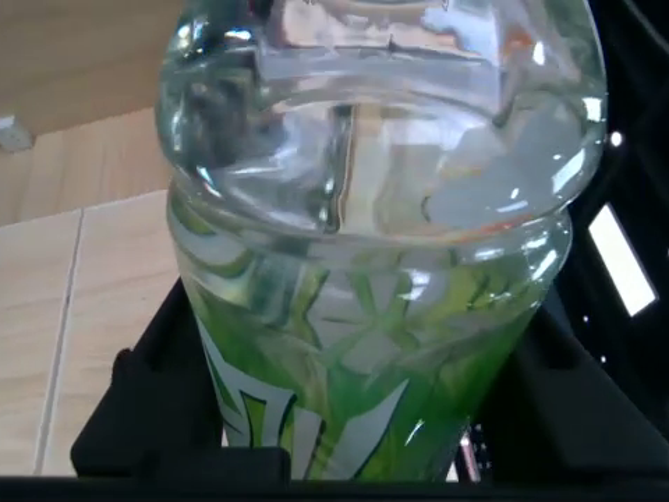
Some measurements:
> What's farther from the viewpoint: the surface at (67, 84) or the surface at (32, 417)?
The surface at (67, 84).
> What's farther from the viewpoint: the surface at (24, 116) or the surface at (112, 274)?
The surface at (24, 116).
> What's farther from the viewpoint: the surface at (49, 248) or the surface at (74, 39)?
The surface at (74, 39).
